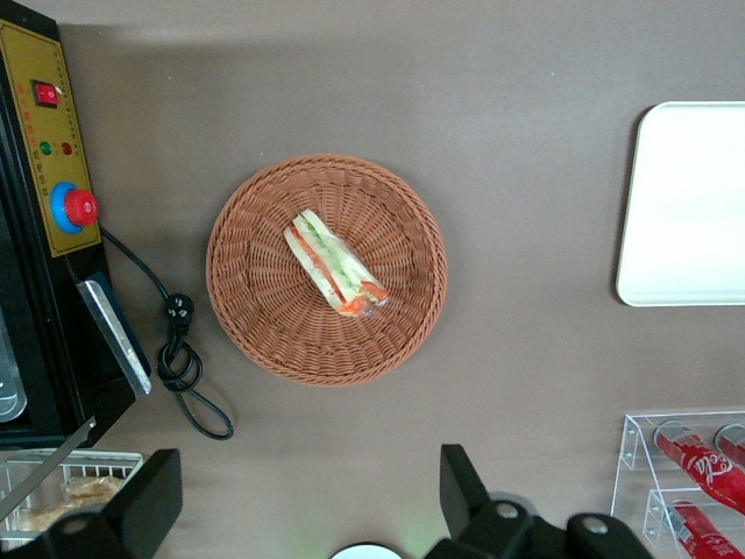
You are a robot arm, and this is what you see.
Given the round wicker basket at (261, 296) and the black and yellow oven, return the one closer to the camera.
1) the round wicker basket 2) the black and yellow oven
2)
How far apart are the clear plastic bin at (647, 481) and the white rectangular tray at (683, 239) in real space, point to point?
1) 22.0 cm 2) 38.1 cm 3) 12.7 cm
2)
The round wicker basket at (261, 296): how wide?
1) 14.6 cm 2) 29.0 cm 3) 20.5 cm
2)
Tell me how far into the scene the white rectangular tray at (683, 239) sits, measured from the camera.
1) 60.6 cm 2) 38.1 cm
1)
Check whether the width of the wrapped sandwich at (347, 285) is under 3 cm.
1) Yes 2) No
2)
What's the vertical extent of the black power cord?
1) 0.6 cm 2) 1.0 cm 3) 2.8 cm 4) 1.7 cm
3)
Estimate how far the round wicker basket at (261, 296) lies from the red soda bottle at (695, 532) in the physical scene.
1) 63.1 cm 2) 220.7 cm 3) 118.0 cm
1)
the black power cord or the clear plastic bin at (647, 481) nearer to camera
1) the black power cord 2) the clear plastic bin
1)
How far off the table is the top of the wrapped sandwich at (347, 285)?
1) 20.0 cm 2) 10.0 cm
2)
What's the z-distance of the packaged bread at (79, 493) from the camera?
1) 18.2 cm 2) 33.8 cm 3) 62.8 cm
3)
